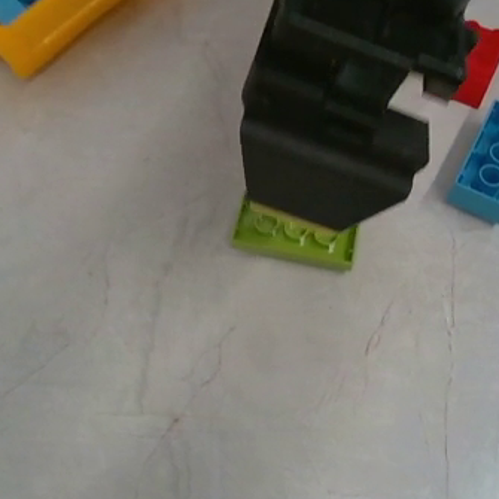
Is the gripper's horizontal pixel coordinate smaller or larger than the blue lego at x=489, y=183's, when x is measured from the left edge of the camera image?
Smaller
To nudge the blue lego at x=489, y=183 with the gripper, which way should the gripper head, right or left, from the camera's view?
Right
